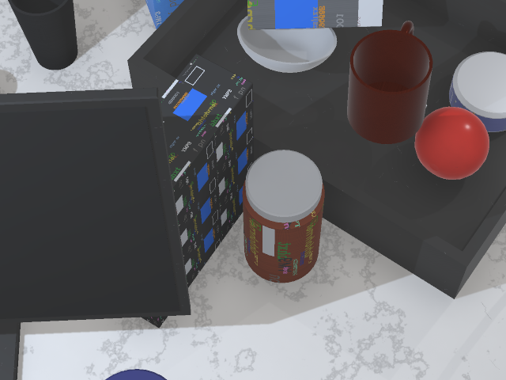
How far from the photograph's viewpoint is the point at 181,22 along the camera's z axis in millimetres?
1139

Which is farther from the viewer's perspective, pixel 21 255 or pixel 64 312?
pixel 64 312

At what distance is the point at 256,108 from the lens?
1162 mm

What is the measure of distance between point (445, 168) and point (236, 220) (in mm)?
216

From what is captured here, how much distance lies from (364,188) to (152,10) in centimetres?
31.4

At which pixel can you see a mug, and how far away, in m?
[389, 73], 1.101 m

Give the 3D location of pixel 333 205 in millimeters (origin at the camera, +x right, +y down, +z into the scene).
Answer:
(79, 15, 1065)

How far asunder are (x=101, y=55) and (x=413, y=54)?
35.5 cm

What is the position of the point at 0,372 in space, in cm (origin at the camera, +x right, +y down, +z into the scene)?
(-23.7, 17.1, 101.3)

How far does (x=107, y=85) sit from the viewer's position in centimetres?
118.1

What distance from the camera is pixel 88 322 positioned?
104.8cm

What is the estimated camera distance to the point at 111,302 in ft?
3.026

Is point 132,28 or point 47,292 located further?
point 132,28

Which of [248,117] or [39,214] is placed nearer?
[39,214]

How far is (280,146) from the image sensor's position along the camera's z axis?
105.5cm

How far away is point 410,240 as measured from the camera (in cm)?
102.0

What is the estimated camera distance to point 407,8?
1.226 metres

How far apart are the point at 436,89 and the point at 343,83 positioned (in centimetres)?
10.0
